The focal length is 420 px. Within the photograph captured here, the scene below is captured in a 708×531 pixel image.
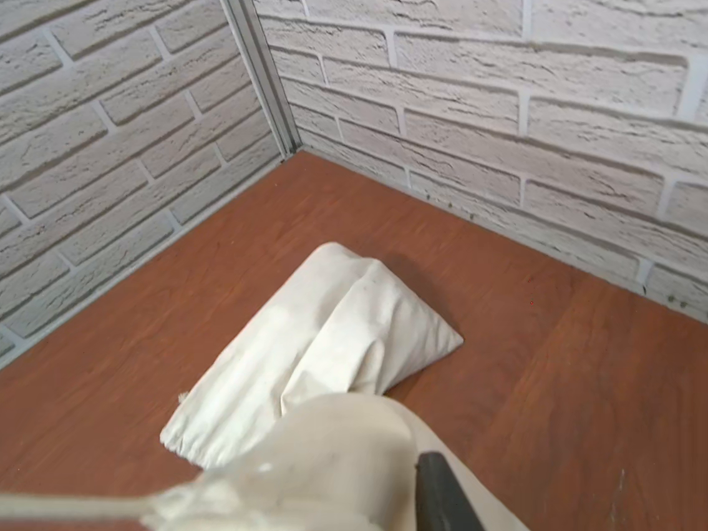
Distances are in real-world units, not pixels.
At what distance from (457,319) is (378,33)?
0.333m

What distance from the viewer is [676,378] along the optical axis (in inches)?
13.74

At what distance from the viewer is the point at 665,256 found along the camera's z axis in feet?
1.297

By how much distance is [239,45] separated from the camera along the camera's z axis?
26.82 inches

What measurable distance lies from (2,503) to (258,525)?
525 millimetres

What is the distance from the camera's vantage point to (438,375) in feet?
1.346

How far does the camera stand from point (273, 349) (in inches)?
15.38

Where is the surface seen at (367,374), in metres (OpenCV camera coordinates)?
(0.012, 0.085, 0.359)

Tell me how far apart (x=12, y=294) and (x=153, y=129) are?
0.290 meters

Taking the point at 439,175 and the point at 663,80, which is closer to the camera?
the point at 663,80

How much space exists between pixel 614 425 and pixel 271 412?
0.937ft

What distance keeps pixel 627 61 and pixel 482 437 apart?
12.35 inches

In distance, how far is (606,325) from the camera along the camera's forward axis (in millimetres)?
397

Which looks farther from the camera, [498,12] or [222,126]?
[222,126]

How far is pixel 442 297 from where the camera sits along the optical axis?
470mm

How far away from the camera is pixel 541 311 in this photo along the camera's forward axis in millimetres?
425

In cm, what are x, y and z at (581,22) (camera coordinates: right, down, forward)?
(18.9, -18.8, 33.0)

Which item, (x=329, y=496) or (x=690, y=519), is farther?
(x=690, y=519)

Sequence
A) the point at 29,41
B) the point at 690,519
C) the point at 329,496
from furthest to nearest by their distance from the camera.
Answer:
1. the point at 29,41
2. the point at 690,519
3. the point at 329,496

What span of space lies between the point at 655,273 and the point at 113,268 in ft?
2.439

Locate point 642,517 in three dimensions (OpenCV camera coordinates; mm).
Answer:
(205, 166, 298)

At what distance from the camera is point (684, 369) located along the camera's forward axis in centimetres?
35.2

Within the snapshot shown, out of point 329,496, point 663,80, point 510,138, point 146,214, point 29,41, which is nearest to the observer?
point 329,496
